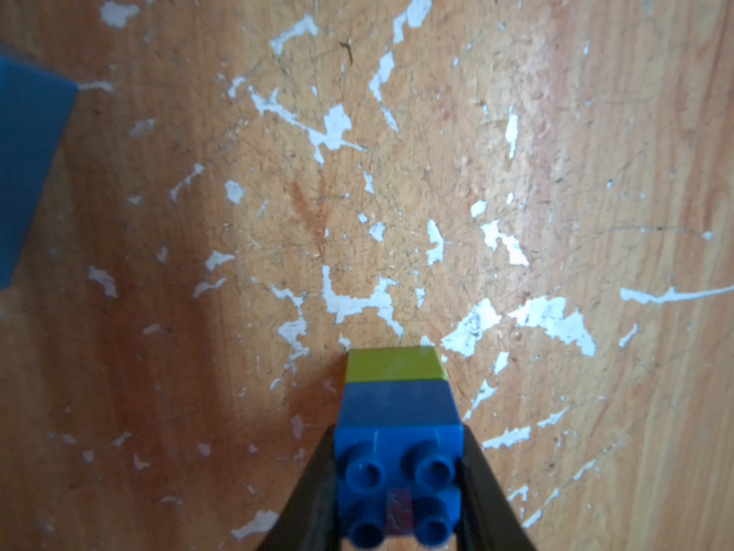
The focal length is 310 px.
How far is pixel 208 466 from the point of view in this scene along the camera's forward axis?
0.118 metres

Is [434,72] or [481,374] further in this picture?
[481,374]

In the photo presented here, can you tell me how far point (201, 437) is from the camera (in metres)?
0.115

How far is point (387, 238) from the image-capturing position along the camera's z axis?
9.8 centimetres

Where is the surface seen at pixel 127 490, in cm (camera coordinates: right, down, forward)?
(-8.3, 7.0, 12.0)

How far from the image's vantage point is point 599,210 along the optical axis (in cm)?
9.6

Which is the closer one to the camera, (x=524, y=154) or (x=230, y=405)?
(x=524, y=154)

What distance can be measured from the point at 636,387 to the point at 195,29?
18.6cm

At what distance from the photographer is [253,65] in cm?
8.7

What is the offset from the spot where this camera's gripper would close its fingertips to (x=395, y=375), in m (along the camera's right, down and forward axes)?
(-0.001, -0.020, -0.005)

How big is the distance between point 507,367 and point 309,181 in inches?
3.61

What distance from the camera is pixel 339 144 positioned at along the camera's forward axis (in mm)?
92

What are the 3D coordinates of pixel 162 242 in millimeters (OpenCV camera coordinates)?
(-60, -10, 99)

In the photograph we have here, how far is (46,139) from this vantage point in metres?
0.090

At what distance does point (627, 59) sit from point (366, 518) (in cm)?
13.9

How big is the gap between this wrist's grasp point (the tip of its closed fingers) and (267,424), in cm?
4.8

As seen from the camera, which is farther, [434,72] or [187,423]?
[187,423]

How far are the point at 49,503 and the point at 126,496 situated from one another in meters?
0.024

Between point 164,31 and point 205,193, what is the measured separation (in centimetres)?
3.9

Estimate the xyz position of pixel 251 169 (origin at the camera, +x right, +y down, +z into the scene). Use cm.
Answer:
(-3.3, -2.9, 9.3)

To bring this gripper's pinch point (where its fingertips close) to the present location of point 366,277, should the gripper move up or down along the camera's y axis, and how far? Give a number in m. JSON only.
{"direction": "up", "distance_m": 0.047}

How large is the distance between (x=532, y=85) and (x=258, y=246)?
95 mm

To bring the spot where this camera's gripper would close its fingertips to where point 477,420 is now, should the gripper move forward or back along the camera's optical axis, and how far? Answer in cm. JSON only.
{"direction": "forward", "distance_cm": 1.9}

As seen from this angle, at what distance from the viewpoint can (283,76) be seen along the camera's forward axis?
0.287 ft

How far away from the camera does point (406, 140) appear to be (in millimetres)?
91
